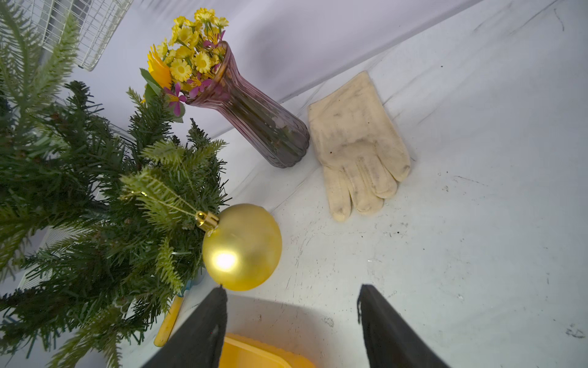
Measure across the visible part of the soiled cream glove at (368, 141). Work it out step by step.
Actual size ~ 13.4 cm
Endpoints: (317, 155), (398, 134)
Size in pixels = sqrt((398 - 317)**2 + (155 - 134)**2) = 84 px
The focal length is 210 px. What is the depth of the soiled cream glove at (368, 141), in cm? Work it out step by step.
Depth = focal length * actual size / size in pixels = 210 * 13.4 / 84 = 33.5 cm
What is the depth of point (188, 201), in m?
0.186
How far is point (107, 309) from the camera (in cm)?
19.3
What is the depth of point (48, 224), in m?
0.166
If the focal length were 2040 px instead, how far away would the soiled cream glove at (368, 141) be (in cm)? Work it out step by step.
Depth = focal length * actual size / size in pixels = 2040 * 13.4 / 84 = 325.4 cm
